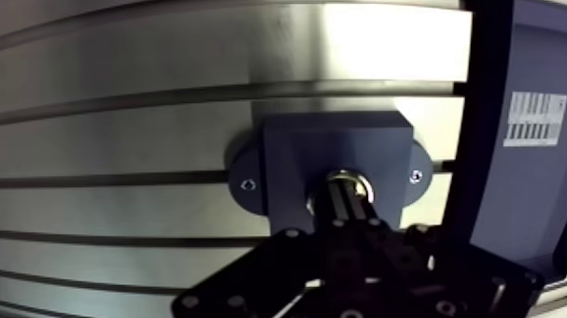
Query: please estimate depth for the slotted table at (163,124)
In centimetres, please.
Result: 19.2
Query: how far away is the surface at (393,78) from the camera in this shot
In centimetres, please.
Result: 18.2
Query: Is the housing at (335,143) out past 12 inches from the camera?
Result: No
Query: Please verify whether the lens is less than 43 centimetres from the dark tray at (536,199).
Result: Yes
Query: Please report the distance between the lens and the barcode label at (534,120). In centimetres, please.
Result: 18.7
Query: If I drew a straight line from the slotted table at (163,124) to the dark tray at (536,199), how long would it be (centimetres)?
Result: 25.9
